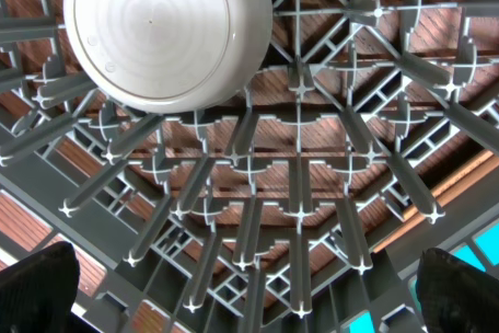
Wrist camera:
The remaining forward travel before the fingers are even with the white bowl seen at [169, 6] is 11.3 cm.
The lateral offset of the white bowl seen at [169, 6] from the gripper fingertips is 3.9 cm to the left.
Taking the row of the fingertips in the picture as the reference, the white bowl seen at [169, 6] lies above it.
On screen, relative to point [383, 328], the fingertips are higher.
